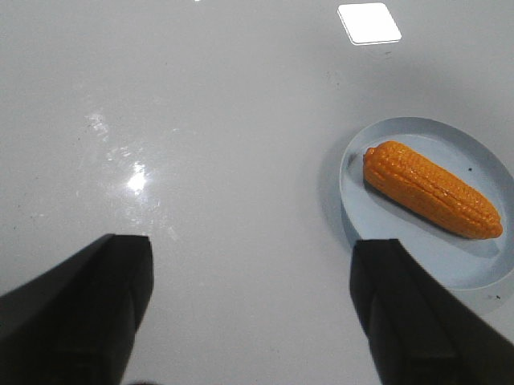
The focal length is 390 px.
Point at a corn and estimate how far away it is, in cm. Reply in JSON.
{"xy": [398, 172], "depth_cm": 36.4}
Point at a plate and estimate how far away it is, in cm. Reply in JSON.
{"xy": [471, 268], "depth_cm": 36.4}
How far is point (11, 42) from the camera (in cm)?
44.5
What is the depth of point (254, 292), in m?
0.335
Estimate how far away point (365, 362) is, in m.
0.317
